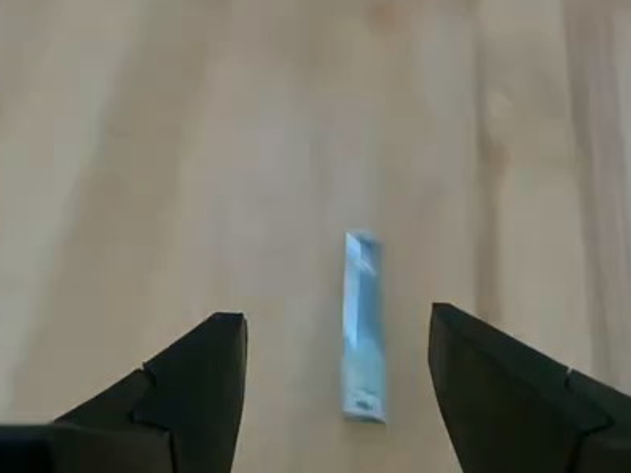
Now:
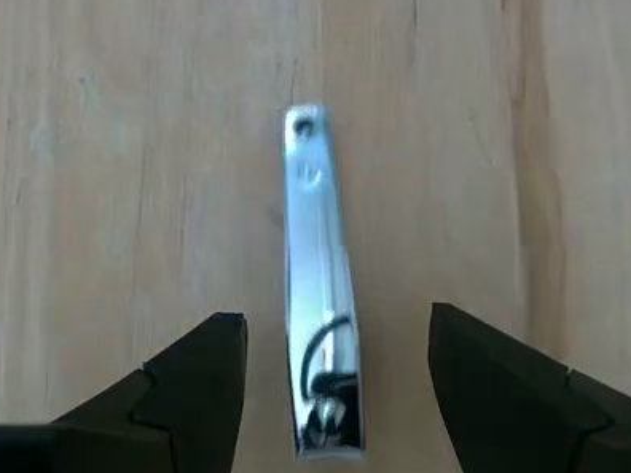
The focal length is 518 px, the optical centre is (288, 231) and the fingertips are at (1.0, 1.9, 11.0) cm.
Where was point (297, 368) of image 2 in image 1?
[347, 380]
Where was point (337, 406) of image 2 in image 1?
[374, 399]
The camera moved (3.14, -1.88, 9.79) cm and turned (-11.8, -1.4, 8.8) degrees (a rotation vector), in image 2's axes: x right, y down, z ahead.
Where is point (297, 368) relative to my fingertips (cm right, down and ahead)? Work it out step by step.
Match in image 1: (347, 380)
Lens distortion: small
Without the rotation = (347, 380) rotated by (11.8, 1.4, -8.8) degrees = (371, 259)
Shift in y = 259 − 368 = -109 px
Pixels from centre = 259 − 231 = 28 px
Depth = (focal length × move down − pixels from centre × move ahead) / shift = (518 × (-1.88) − 28 × 9.79) / (-109) = (-973.84 − 274.12) / (-109) = -1247.96 / (-109) = 11.4 cm
Right of the camera = (x − centre x) × depth / focal length = (297 − 288) × 11.4 / 518 = 0.2 cm
Down from the camera = (y − centre y) × depth / focal length = (368 − 231) × 11.4 / 518 = 3.0 cm
Offset = (right, down, depth) − fingertips = (0.2, 3.0, 11.4) − (1.0, 1.9, 11.0) = (-0.8, 1.1, 0.4) cm
Would the fingertips close on that exact spot? maybe
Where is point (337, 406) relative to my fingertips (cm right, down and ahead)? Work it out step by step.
Match in image 1: (374, 399)
Lens distortion: small
Without the rotation = (374, 399) rotated by (11.8, 1.4, -8.8) degrees = (399, 273)
Shift in y = 273 − 406 = -133 px
Pixels from centre = 273 − 231 = 42 px
Depth = (focal length × move down − pixels from centre × move ahead) / shift = (518 × (-1.88) − 42 × 9.79) / (-133) = (-973.84 − 411.18) / (-133) = -1385.02 / (-133) = 10.4 cm
Right of the camera = (x − centre x) × depth / focal length = (337 − 288) × 10.4 / 518 = 1.0 cm
Down from the camera = (y − centre y) × depth / focal length = (406 − 231) × 10.4 / 518 = 3.5 cm
Offset = (right, down, depth) − fingertips = (1.0, 3.5, 10.4) − (1.0, 1.9, 11.0) = (0.0, 1.6, -0.6) cm
Would the fingertips close on that exact spot? maybe
